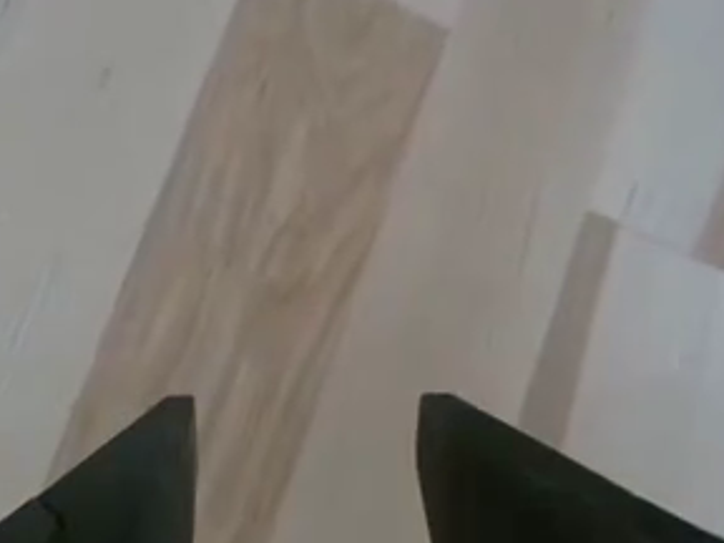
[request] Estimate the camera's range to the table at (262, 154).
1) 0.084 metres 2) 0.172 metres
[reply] 2)
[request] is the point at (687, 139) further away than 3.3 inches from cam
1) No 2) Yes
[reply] 2)
